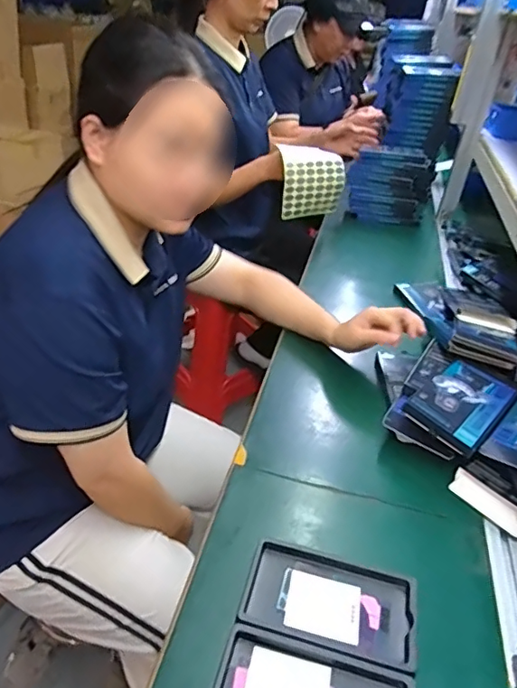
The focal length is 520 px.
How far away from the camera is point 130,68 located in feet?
1.841

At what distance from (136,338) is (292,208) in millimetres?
580

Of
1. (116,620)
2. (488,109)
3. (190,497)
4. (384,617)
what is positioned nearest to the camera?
(384,617)

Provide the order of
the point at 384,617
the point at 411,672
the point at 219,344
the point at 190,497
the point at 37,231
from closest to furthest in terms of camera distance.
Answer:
the point at 411,672 → the point at 384,617 → the point at 37,231 → the point at 190,497 → the point at 219,344

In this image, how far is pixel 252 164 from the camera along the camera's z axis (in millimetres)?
1176

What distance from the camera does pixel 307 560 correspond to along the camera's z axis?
53.4cm

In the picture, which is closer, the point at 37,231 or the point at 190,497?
the point at 37,231

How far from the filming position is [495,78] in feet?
3.893

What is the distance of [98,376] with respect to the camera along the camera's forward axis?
0.634 meters

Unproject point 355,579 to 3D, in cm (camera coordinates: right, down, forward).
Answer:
(9.7, 23.6, 52.6)

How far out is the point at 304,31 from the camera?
1612 millimetres

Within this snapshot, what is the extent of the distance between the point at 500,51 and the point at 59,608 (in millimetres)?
1361

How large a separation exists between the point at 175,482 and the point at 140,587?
244mm

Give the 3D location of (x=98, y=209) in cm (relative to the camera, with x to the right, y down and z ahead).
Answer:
(-18.9, -16.0, 62.2)

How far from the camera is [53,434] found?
2.090 feet

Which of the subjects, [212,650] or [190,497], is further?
[190,497]

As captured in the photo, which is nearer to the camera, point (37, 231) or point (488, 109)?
point (37, 231)

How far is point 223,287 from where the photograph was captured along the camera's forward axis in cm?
91.1

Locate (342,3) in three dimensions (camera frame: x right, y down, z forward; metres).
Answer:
(0.239, -0.977, 1.503)

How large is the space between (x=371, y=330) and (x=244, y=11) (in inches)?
33.43

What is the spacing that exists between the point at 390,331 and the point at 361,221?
0.682 meters

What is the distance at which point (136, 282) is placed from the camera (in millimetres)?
672

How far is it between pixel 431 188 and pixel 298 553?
4.191 ft
